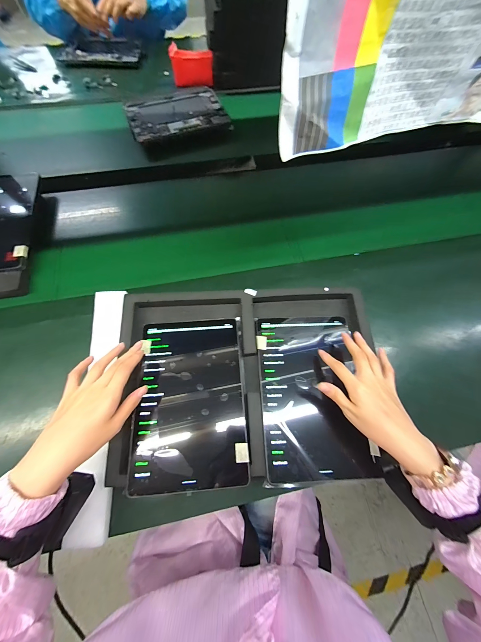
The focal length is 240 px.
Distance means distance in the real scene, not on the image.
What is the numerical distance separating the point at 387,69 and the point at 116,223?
544mm

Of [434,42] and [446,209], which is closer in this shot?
[434,42]

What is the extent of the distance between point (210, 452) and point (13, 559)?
208 mm

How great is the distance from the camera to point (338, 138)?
0.774 feet

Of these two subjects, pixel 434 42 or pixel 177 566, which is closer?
pixel 434 42

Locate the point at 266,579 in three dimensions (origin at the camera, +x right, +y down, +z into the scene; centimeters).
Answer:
(2.8, 28.2, 25.7)

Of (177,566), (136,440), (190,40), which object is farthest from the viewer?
(190,40)

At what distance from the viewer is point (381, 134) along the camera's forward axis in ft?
0.869

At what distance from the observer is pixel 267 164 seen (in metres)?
0.601

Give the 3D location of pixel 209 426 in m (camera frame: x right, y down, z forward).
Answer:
(-0.046, 0.158, 0.353)

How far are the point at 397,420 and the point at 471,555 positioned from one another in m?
0.131

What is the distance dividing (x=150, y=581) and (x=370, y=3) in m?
0.742

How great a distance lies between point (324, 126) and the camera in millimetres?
222

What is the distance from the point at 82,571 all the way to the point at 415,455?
1.088 m

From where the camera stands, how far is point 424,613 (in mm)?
762

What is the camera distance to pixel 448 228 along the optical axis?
52.6 centimetres

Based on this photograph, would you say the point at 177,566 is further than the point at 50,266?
No

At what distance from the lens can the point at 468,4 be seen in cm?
18.5

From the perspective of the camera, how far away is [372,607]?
822mm

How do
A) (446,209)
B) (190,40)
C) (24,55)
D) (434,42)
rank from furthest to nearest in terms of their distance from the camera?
1. (190,40)
2. (24,55)
3. (446,209)
4. (434,42)

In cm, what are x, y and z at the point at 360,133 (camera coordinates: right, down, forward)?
(12.6, -19.8, 24.9)

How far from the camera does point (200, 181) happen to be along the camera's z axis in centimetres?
61.7

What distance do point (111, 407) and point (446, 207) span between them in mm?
726
